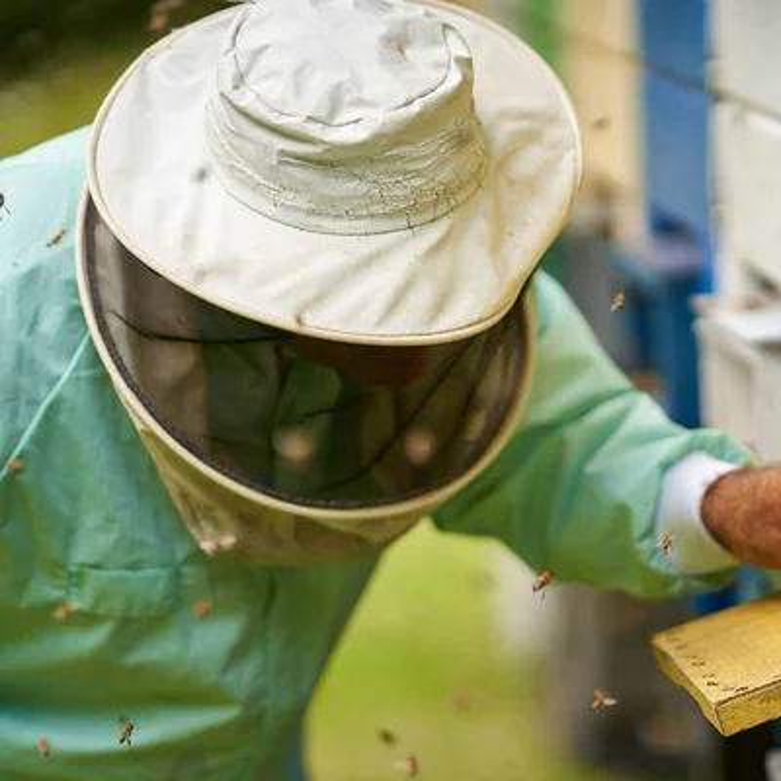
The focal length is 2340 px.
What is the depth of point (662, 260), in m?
2.248
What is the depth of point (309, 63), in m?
1.321
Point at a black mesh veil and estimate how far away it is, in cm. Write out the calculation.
Pixel: (297, 395)
Endpoints: (98, 336), (493, 446)
Size in pixels = √((493 - 98)² + (446 - 336)²) = 410 px
Physical size ≈ 26.1 cm
Depth = focal length · physical size / size in pixels = 2340 · 26.1 / 410 = 149.0 cm
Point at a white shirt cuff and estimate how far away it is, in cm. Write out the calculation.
Pixel: (688, 516)
Endpoints: (688, 455), (696, 575)
Size in pixels = √((696 - 688)² + (575 - 455)²) = 120 px
Physical size ≈ 8.0 cm
Depth = focal length · physical size / size in pixels = 2340 · 8.0 / 120 = 156.0 cm
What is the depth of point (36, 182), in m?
1.481
